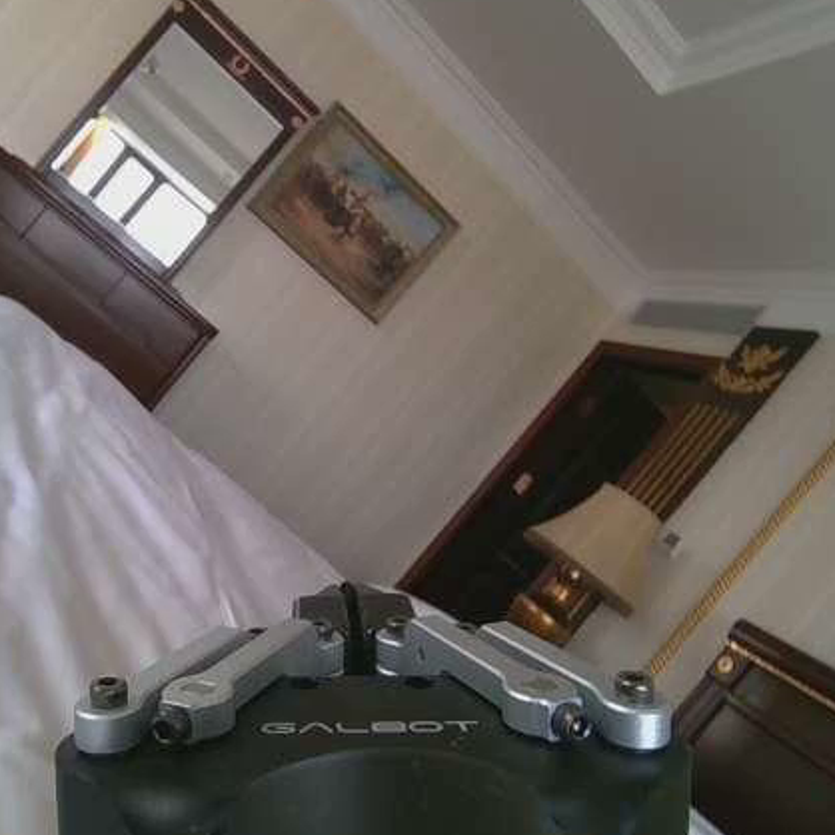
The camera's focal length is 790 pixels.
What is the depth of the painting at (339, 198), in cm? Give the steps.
Real size ≈ 79.3 cm
Edges: (292, 154), (419, 273)
Size in pixels = sqrt((419 - 292)^2 + (273 - 154)^2) = 174 px
Distance = focal length * real size / size in pixels = 790 * 79.3 / 174 = 360.0 cm
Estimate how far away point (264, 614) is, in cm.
82.0
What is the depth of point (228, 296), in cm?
351.6
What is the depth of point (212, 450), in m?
3.623
